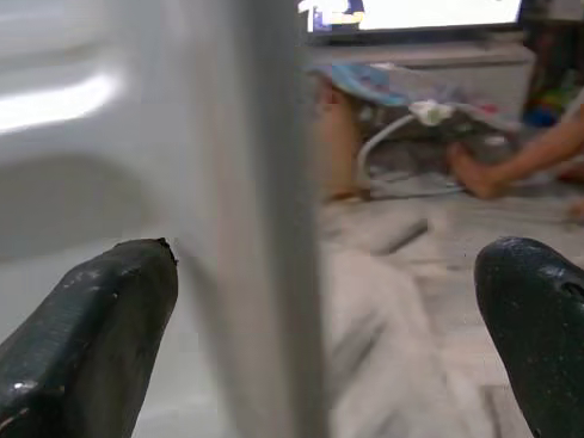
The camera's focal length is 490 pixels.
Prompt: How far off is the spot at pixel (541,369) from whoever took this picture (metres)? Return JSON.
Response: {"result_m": 0.078}

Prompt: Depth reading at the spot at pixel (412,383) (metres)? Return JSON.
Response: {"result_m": 0.971}

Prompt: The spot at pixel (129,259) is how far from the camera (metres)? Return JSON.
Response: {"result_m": 0.083}

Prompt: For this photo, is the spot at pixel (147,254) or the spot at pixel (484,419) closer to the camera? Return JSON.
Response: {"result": "spot at pixel (147,254)"}

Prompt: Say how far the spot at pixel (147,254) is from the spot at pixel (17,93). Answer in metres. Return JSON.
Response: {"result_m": 0.049}

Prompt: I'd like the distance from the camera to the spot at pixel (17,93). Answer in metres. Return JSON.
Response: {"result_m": 0.105}

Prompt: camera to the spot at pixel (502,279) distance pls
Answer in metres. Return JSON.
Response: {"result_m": 0.092}

